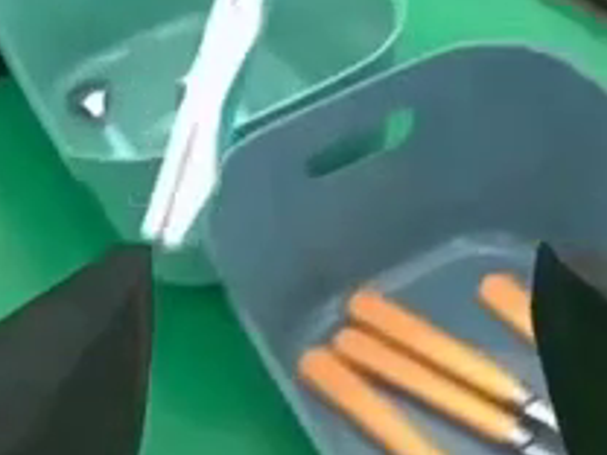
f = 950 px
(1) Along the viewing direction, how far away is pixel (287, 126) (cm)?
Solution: 41.6 centimeters from the camera.
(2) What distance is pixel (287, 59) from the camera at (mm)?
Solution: Close to 621 millimeters.
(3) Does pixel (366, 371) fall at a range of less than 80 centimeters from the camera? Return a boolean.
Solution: True
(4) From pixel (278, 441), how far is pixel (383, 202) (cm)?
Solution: Close to 12.3 centimeters.
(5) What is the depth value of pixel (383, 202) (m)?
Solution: Around 0.468 meters.
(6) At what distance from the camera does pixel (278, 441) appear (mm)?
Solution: It's 448 millimeters away.
